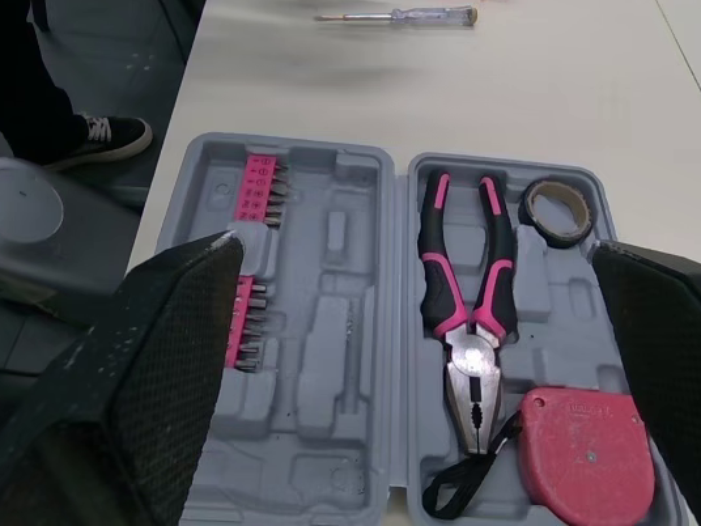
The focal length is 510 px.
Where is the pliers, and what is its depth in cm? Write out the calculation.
Pixel: (472, 336)
Edge pixels: (421, 312), (514, 310)
Span in the image = √((514 - 421)² + (312 - 310)²) = 93 px
Physical span ≈ 4.8 cm
Depth = focal length × physical span / span in the image = 510 × 4.8 / 93 = 26.3 cm
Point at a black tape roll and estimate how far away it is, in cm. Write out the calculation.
Pixel: (553, 189)
Edge pixels: (528, 188), (586, 236)
Span in the image = √((586 - 528)² + (236 - 188)²) = 75 px
Physical span ≈ 4.3 cm
Depth = focal length × physical span / span in the image = 510 × 4.3 / 75 = 29.2 cm
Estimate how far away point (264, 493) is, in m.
0.22
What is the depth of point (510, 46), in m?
0.40
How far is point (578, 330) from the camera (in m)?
0.27
